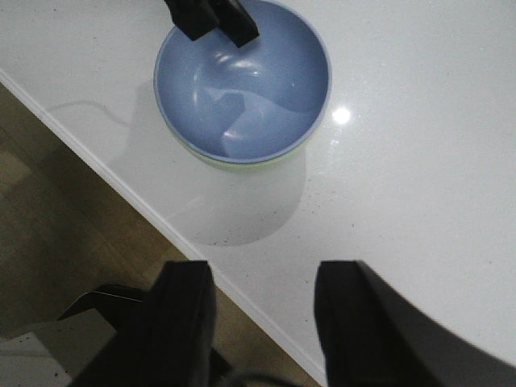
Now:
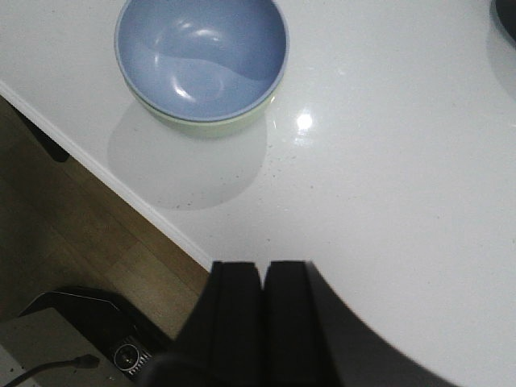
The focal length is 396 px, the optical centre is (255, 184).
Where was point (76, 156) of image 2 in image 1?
[116, 189]
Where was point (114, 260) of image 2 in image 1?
[152, 261]
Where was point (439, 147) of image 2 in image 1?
[492, 182]
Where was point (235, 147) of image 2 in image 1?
[273, 181]
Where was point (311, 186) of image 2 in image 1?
[352, 224]
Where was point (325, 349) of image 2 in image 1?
on the gripper
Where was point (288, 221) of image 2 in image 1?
hidden
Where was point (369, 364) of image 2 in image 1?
on the gripper
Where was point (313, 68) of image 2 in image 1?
[355, 95]
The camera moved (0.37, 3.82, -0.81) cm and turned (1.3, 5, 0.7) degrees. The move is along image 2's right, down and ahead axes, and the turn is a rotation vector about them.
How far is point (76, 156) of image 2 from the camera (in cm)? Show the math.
Match in image 1: (116, 189)
Lens distortion: small
Corrected for the turn = (116, 189) rotated by (-1.3, -5, -0.7) degrees = (76, 200)
Disparity in y = 200 - 156 = 44 px
Pixels from centre = 200 - 184 = 16 px
Depth = (focal length * move down - pixels from centre * move ahead) / disparity = (396 * 3.82 - 16 * (-0.81)) / 44 = (1512.72 - (-12.96)) / 44 = 1525.68 / 44 = 34.7 cm
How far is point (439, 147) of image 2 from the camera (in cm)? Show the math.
Match in image 1: (492, 182)
Lens distortion: small
Corrected for the turn = (492, 182) rotated by (-1.3, -5, -0.7) degrees = (447, 188)
Disparity in y = 188 - 147 = 41 px
Pixels from centre = 188 - 184 = 4 px
Depth = (focal length * move down - pixels from centre * move ahead) / disparity = (396 * 3.82 - 4 * (-0.81)) / 41 = (1512.72 - (-3.24)) / 41 = 1515.96 / 41 = 37.0 cm
